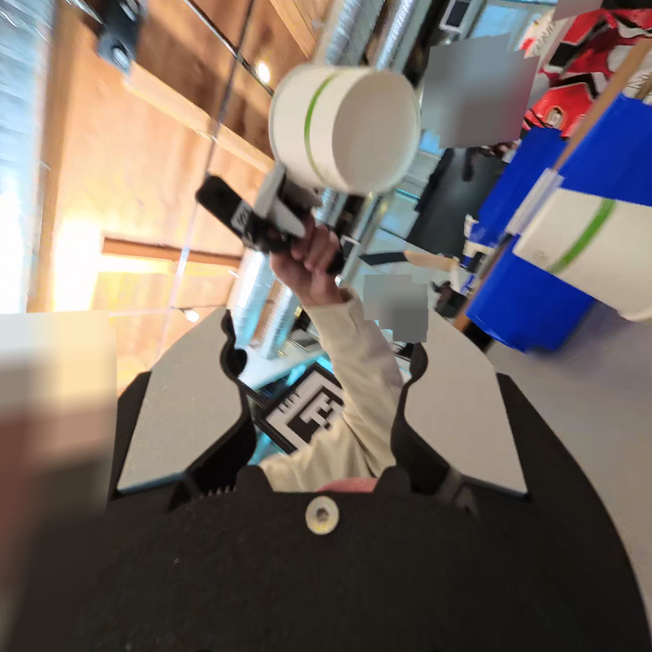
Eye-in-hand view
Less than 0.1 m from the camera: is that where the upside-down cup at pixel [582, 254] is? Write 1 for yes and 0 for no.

0

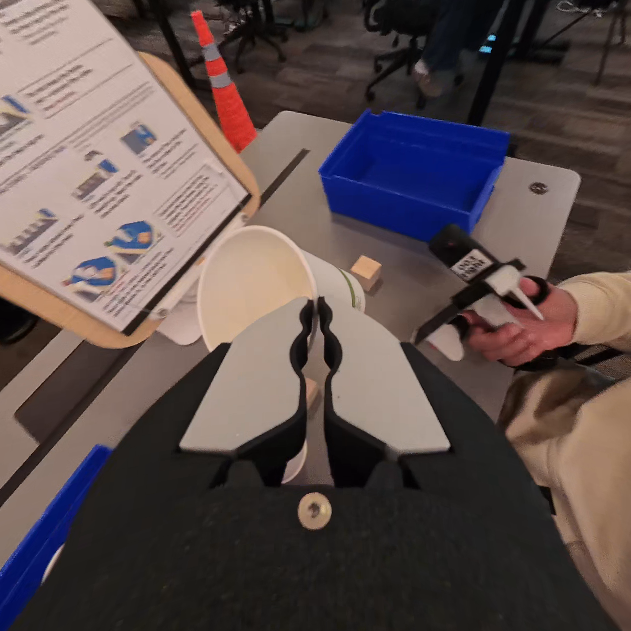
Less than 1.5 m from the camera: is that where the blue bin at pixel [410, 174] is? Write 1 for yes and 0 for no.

1

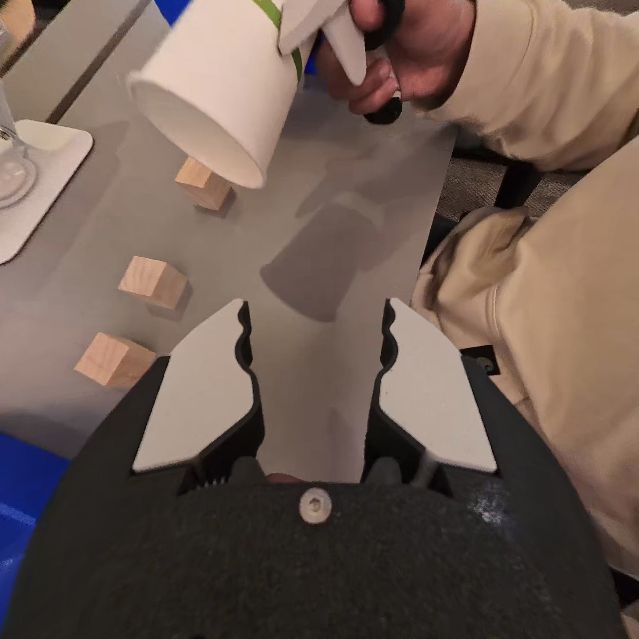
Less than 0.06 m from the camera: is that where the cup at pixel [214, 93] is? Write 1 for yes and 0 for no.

0

